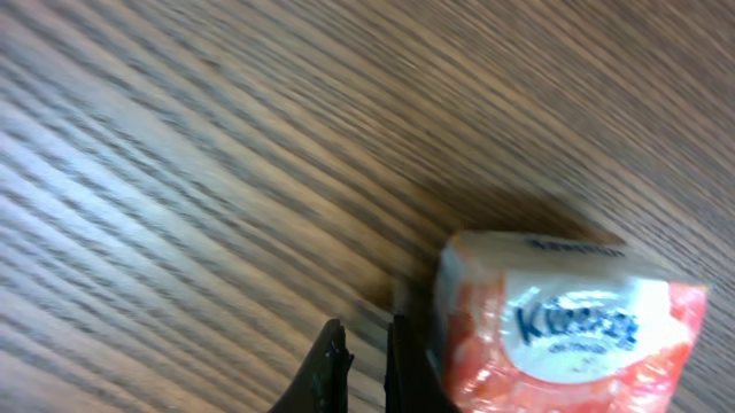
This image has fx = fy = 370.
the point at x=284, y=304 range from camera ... 10.4 centimeters
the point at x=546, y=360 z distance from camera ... 7.6 centimeters
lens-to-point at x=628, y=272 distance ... 7.8 centimeters
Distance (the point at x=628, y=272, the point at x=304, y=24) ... 8.9 centimeters
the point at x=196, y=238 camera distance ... 9.7 centimeters
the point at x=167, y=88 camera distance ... 8.7 centimeters
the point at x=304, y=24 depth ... 8.5 centimeters
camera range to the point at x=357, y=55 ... 8.7 centimeters
